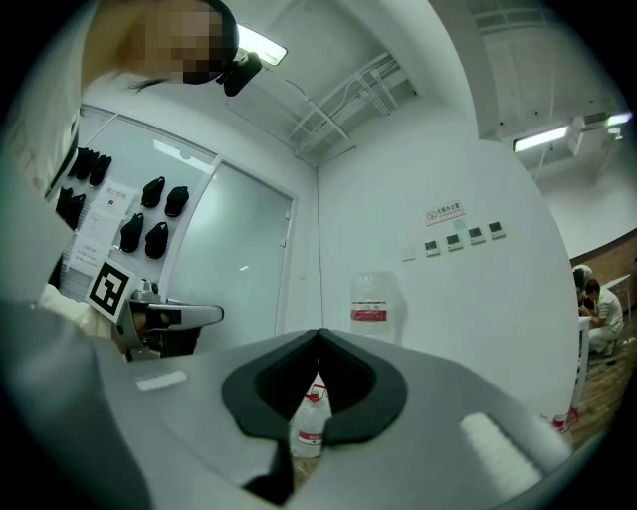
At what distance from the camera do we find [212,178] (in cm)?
114.4

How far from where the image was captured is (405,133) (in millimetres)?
1179

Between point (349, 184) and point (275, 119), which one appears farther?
point (275, 119)

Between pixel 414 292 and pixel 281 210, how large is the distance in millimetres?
1483

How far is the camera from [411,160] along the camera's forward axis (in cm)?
107.2

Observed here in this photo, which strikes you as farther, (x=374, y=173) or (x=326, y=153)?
(x=326, y=153)

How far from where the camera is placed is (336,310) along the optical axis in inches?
47.21

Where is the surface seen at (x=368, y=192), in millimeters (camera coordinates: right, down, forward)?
(473, -574, 1334)

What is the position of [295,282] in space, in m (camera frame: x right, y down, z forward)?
(-0.240, 0.295, 1.490)

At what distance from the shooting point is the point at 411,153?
108.7cm

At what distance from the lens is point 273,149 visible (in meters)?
1.760

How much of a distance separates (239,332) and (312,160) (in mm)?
2470

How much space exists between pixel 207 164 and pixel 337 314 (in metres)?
1.794

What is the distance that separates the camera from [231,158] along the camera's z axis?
1280mm

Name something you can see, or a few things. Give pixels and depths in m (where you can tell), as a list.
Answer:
- jug (311, 423)
- big bottle (374, 309): 0.743 m

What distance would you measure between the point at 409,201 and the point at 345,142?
1546 mm

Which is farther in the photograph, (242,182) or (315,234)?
(315,234)

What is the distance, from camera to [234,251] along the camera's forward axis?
1.174 metres
